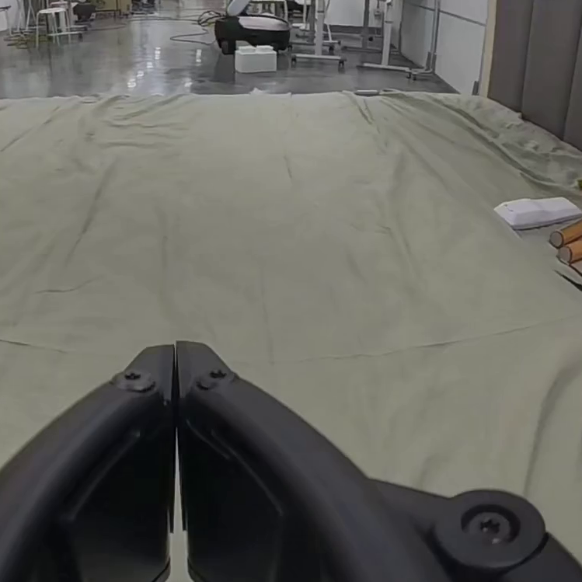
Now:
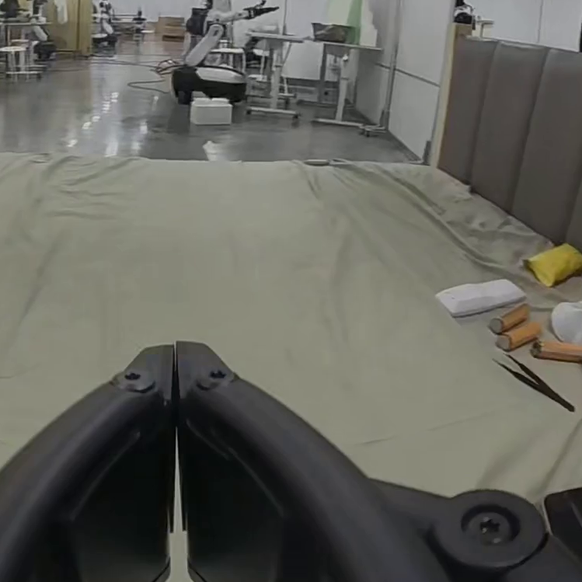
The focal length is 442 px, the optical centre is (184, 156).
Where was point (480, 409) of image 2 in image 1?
[545, 317]
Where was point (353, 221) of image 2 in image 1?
[406, 143]
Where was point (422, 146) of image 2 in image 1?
[470, 87]
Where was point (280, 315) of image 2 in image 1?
[340, 226]
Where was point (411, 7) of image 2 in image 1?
out of view
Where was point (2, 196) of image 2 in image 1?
[55, 134]
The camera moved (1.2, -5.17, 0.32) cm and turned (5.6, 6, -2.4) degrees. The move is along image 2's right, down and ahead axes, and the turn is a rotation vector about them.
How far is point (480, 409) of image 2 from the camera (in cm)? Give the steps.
In image 1: (545, 317)
Lens distortion: too large to triangulate
Depth by eye ≈ 32.6 cm
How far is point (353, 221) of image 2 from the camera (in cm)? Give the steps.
In image 1: (406, 143)
Lens distortion: too large to triangulate
Depth by eye ≈ 74.1 cm
